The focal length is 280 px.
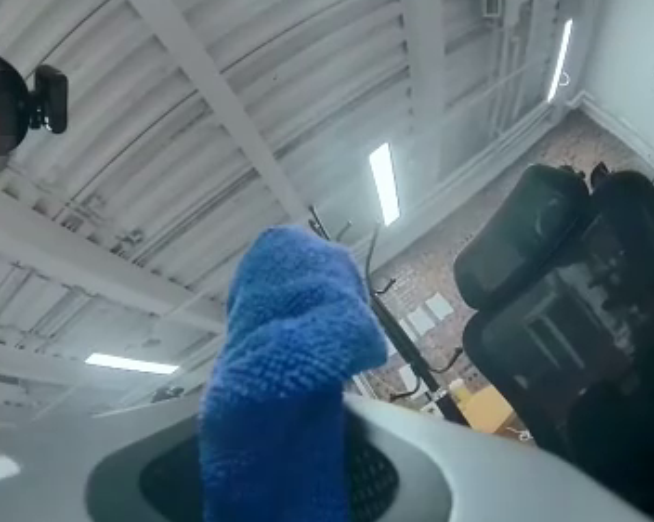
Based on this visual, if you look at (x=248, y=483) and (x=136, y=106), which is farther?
(x=136, y=106)

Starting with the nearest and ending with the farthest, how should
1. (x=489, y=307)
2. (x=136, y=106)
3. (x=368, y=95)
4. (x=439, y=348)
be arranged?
(x=489, y=307) → (x=136, y=106) → (x=368, y=95) → (x=439, y=348)

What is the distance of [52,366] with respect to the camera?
7.617ft

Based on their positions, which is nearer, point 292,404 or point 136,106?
point 292,404

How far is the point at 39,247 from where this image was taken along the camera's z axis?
1.252 metres

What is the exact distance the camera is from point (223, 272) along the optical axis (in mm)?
2874

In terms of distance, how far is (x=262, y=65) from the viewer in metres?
1.569

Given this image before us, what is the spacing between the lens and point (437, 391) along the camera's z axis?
0.761 metres

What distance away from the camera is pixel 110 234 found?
71.15 inches

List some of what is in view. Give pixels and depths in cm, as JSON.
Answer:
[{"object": "cloth", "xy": [277, 430], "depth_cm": 6.9}]

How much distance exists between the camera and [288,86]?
5.845 ft

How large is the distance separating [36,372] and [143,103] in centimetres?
331.4

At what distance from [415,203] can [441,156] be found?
616 mm

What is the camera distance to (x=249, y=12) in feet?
4.138

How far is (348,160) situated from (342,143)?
22.8cm

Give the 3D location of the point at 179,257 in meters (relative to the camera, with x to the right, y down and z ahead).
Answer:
(-1.386, -0.029, 2.406)

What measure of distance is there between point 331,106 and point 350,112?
216mm

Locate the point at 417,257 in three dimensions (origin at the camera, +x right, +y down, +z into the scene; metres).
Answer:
(1.132, -0.043, 3.518)
